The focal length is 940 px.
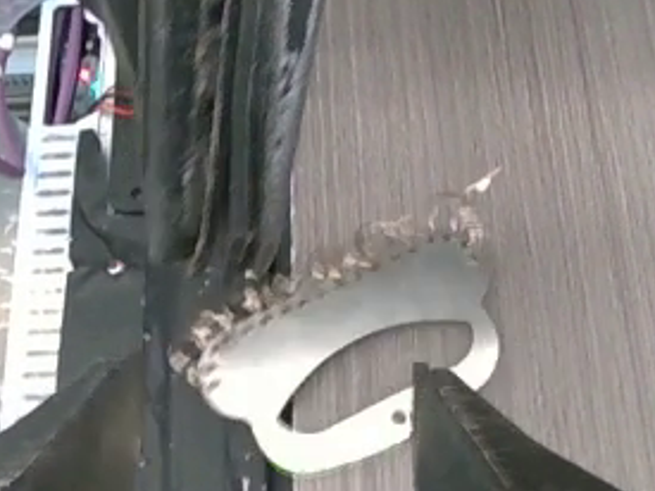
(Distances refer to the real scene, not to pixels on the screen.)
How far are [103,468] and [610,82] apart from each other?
0.445 metres

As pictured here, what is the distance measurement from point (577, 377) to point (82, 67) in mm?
311

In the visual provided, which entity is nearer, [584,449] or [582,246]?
[584,449]

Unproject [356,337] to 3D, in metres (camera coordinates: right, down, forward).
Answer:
(0.013, 0.045, 0.452)

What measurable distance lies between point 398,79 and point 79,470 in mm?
427

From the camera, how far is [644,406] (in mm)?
437

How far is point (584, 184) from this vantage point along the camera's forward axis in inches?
19.03

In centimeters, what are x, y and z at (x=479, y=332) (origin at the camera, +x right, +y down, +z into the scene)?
(7.3, 4.2, 45.3)

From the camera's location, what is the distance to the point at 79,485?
10.4 cm

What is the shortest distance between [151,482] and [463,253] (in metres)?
0.188

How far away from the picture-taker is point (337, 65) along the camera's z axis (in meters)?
0.514

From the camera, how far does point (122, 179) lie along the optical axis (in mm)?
482

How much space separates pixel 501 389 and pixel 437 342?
3.8 cm

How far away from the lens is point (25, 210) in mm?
481

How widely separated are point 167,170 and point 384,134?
0.377 meters

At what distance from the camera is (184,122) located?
124 millimetres

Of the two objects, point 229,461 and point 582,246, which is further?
point 582,246

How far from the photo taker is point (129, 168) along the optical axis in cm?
48.4

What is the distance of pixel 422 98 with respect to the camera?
50.5 centimetres

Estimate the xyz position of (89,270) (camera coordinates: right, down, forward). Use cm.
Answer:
(-12.0, 1.3, 46.5)
